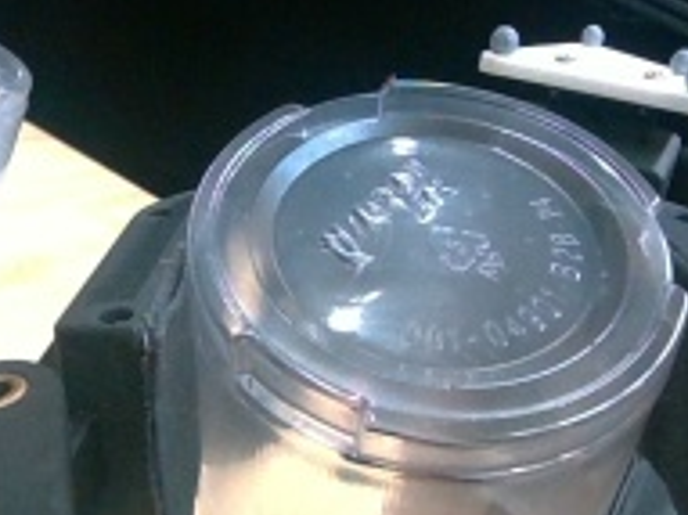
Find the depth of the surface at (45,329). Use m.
0.416 m, roughly.
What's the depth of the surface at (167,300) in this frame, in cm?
It's 8.0 cm away.
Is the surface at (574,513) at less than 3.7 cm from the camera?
No
